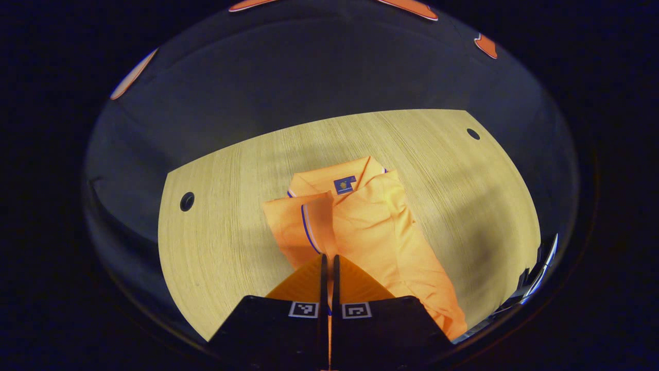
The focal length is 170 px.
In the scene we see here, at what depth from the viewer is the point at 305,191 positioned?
0.287 m

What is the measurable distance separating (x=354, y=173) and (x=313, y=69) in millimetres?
237

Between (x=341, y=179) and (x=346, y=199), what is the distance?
0.160ft

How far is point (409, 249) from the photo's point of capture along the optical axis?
22.5cm

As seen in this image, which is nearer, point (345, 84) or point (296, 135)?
point (345, 84)

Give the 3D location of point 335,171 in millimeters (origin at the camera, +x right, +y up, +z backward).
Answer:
(11, 38, -306)

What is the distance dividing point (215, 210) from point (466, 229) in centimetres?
50.9

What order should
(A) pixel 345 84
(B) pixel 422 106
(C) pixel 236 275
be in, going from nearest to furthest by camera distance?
(C) pixel 236 275 → (A) pixel 345 84 → (B) pixel 422 106

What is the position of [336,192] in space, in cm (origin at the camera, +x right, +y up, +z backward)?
(1.2, -0.7, -28.6)

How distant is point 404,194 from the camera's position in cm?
27.2

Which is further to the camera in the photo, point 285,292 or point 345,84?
point 345,84

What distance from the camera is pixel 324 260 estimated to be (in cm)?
13.1

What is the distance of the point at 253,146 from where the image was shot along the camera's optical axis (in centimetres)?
36.4

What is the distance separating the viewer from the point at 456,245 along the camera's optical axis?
21.0cm

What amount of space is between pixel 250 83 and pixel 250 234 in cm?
31.2

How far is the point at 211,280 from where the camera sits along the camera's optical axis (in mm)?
213

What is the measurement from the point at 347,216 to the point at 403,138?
0.258 m

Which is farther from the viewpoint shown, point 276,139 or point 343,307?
point 276,139

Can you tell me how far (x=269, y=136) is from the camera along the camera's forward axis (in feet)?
1.230

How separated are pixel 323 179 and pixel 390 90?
0.281m

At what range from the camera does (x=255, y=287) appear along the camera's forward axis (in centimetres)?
21.2

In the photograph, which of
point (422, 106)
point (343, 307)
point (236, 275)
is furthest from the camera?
point (422, 106)

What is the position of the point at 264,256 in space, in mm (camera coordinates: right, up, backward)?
(-110, -131, -243)
